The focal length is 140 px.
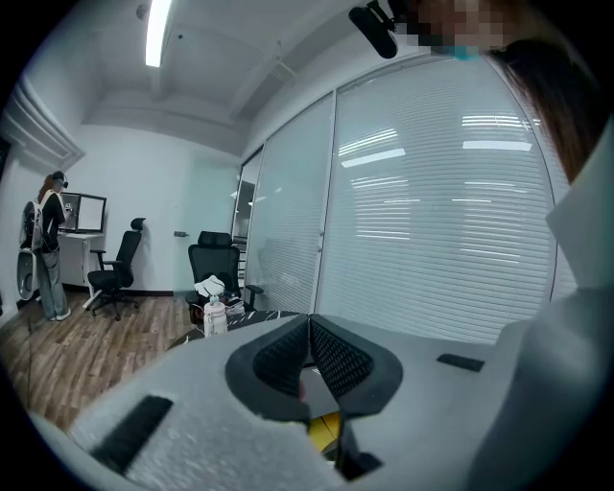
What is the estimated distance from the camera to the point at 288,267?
1.045 meters

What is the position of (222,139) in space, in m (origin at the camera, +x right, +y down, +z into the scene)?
(-1.493, -1.840, 1.998)

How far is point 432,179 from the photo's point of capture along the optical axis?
0.463 m

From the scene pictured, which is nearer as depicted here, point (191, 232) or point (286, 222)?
point (286, 222)

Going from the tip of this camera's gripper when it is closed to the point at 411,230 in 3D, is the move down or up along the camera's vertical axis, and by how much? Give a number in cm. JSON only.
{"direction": "up", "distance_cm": 11.0}

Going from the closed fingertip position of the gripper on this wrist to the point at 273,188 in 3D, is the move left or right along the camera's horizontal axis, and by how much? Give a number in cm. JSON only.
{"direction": "left", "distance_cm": 32.2}

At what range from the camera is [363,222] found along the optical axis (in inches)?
26.84

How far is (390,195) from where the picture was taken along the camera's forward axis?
0.590m

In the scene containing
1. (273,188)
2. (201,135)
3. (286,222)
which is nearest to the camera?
(286,222)

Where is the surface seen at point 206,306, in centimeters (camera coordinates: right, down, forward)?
(-31.4, 19.5, 38.0)

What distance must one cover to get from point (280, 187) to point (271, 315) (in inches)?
40.02

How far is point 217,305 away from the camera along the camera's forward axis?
39.2cm

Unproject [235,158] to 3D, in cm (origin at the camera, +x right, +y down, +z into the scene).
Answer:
(-127.9, -152.8, 221.3)

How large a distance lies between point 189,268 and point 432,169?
2.827 meters

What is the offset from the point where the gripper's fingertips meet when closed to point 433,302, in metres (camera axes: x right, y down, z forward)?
(0.483, 0.175, 0.328)

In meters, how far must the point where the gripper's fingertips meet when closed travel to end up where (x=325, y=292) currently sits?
0.734

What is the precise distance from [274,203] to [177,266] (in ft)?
6.141

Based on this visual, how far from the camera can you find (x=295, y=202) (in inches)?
41.46

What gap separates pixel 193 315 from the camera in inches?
32.47

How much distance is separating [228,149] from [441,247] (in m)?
3.044

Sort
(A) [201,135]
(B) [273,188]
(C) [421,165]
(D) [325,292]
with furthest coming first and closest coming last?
(A) [201,135]
(B) [273,188]
(D) [325,292]
(C) [421,165]

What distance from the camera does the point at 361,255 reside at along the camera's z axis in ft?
2.222

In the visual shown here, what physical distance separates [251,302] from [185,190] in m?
1.957

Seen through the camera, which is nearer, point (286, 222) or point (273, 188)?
point (286, 222)

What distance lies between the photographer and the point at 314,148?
961 millimetres

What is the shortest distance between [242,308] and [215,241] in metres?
0.767

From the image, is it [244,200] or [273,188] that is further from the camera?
[244,200]
